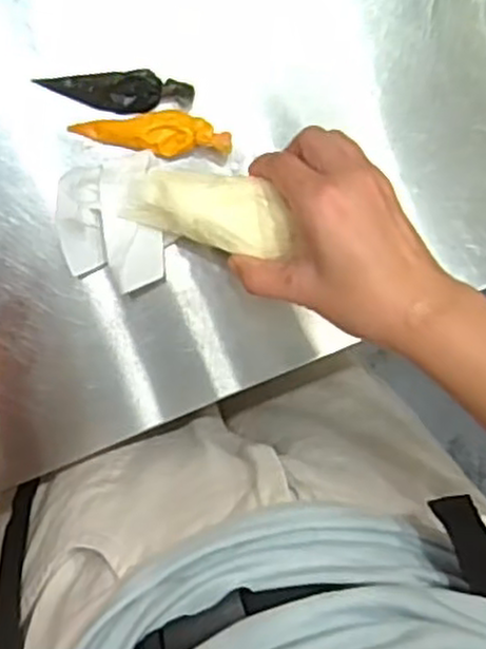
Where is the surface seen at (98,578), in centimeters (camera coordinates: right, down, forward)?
(-7.5, 13.1, 40.4)

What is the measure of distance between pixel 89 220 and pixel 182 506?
0.567 ft

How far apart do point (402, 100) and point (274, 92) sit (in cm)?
8.2

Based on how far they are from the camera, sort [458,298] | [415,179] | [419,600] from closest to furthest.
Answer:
[419,600] → [458,298] → [415,179]

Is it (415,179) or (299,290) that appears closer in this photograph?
(299,290)

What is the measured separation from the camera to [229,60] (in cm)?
47.4

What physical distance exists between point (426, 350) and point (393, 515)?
0.288 feet

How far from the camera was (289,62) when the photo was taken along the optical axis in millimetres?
482

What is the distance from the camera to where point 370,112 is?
0.49m

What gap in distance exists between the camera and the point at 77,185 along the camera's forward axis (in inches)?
17.33

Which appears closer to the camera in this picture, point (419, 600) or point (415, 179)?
point (419, 600)

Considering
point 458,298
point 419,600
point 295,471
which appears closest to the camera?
point 419,600

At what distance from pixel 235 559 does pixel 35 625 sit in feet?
0.42

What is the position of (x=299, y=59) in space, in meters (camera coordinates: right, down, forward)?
(0.036, -0.166, 0.482)

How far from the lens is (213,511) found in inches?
16.06

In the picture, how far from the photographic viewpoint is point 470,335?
0.37 m

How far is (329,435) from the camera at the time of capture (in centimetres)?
53.3

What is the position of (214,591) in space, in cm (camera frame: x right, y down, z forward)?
(-1.3, 12.0, 35.7)

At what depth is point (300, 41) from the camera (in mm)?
478

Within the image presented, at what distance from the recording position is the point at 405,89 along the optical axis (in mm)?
490

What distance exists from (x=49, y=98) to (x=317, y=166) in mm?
168

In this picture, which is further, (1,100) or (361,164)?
(1,100)

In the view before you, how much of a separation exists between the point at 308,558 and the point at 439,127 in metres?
0.28
